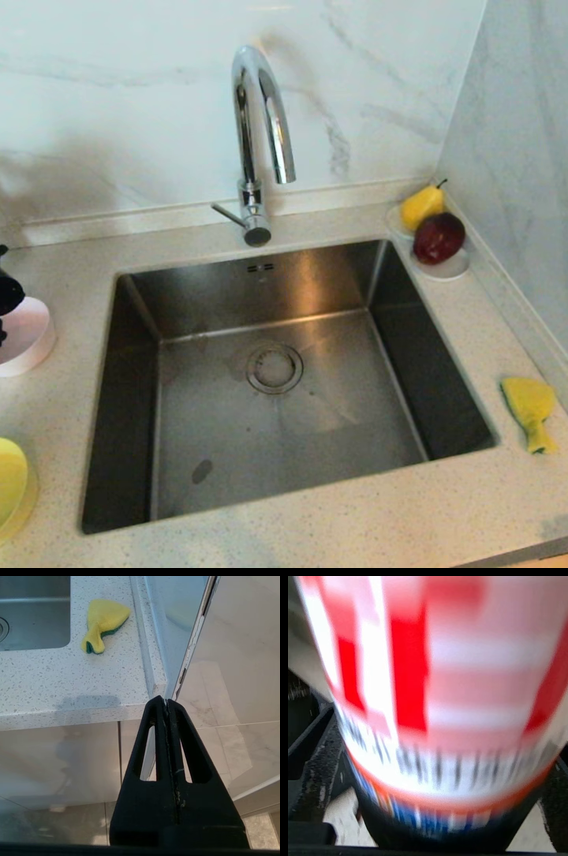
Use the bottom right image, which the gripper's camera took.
The camera depth at the spot at pixel (318, 671) is 29.8 cm.
The z-distance from the camera to the spot at pixel (307, 679) is 28.4 cm.
Looking at the spot at pixel (297, 652) and the spot at pixel (528, 842), the one further back is the spot at pixel (297, 652).
The 3D distance between the spot at pixel (297, 652) and the spot at pixel (291, 665) comes to 3.3 cm.
The range from the camera to the spot at pixel (303, 673) is 29.2 cm.
The spot at pixel (307, 679) lies at a distance from the spot at pixel (318, 671) of about 1.9 cm.
The distance from the camera to the spot at pixel (291, 665) is 30.5 cm.
